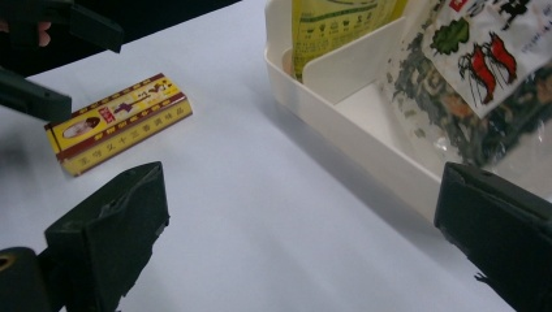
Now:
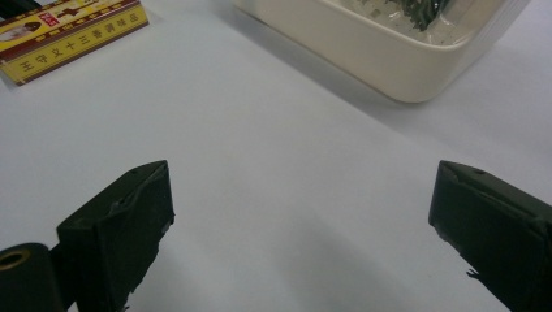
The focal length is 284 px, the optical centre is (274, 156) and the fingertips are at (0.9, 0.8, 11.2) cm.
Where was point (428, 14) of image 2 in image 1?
[479, 158]
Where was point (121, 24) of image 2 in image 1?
[168, 117]
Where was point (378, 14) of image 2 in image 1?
[421, 135]
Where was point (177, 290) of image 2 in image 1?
out of view
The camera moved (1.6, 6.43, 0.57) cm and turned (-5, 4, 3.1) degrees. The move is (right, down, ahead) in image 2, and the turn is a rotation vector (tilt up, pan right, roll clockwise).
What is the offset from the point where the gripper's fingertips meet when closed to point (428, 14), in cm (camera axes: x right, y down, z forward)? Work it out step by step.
Match in image 1: (479, 158)
Lens distortion: small
With the camera's turn undone = (479, 158) rotated by (5, -4, -3.1) degrees = (450, 124)
Disparity in y = 124 - 14 = 110 px
Pixels from centre = 124 - 156 = -32 px
Depth = (focal length * move down - pixels from centre * move ahead) / disparity = (284 * 6.43 - (-32) * 0.57) / 110 = (1826.12 - (-18.24)) / 110 = 1844.36 / 110 = 16.8 cm
Right of the camera = (x - centre x) * depth / focal length = (428 - 274) * 16.8 / 284 = 9.1 cm
Down from the camera = (y - centre y) * depth / focal length = (14 - 156) * 16.8 / 284 = -8.4 cm
From the fingertips = (right, down, depth) - fingertips = (9.1, -8.4, 16.8) - (0.9, 0.8, 11.2) = (8.2, -9.2, 5.6) cm
Between the fingers? no
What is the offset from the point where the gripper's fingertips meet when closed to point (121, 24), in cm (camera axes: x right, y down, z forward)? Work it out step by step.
Match in image 1: (168, 117)
Lens distortion: small
With the camera's turn undone = (168, 117) rotated by (5, -4, -3.1) degrees = (140, 96)
Disparity in y = 96 - 24 = 72 px
Pixels from centre = 96 - 156 = -60 px
Depth = (focal length * move down - pixels from centre * move ahead) / disparity = (284 * 6.43 - (-60) * 0.57) / 72 = (1826.12 - (-34.2)) / 72 = 1860.32 / 72 = 25.8 cm
Right of the camera ≈ -14.1 cm
Down from the camera ≈ -12.2 cm
From the fingertips = (right, down, depth) - fingertips = (-14.1, -12.2, 25.8) - (0.9, 0.8, 11.2) = (-15.0, -13.0, 14.6) cm
Between the fingers? no
